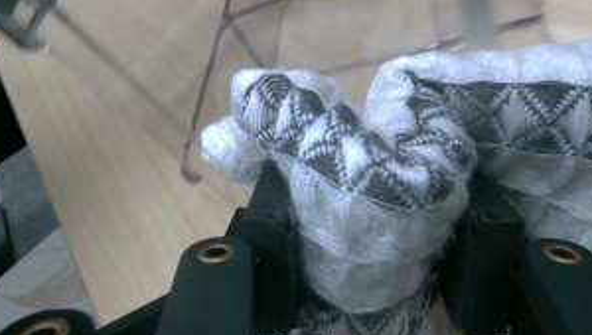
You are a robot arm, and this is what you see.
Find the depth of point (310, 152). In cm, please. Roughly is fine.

7 centimetres.

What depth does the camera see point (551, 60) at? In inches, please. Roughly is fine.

3 inches.

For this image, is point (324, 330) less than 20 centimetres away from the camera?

Yep.

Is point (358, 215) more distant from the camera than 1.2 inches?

Yep.

